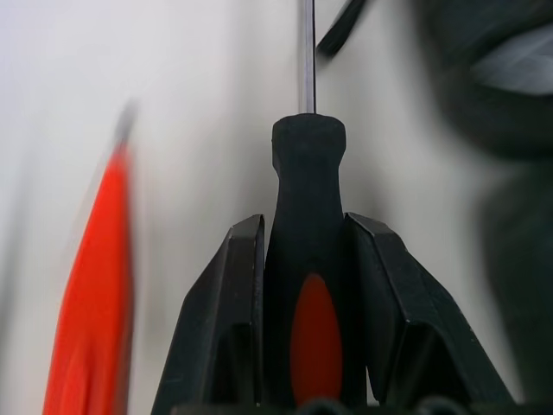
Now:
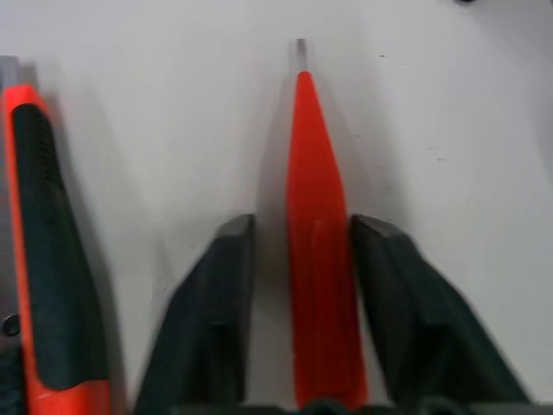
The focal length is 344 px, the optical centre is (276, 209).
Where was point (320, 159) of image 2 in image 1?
[110, 250]
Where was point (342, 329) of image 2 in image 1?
moved
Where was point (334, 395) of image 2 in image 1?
on the gripper
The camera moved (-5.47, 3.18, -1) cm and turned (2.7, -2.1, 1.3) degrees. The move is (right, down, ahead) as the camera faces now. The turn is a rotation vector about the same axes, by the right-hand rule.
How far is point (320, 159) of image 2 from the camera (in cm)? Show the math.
Same point in image 1: (110, 250)
Lens distortion: small
Corrected for the turn = (110, 250) rotated by (-2.7, 2.1, -1.3) degrees = (125, 269)
Shift in x = 125 − 320 = -195 px
Pixels from centre = 125 − 276 = -151 px
Depth = (focal length × move right − pixels from centre × move ahead) / shift = (344 × (-5.47) − (-151) × (-1)) / (-195) = (-1881.68 − 151) / (-195) = -2032.68 / (-195) = 10.4 cm
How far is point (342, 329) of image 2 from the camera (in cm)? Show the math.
Same point in image 1: it moved, so can't triangulate
Depth by eye ≈ 8.6 cm
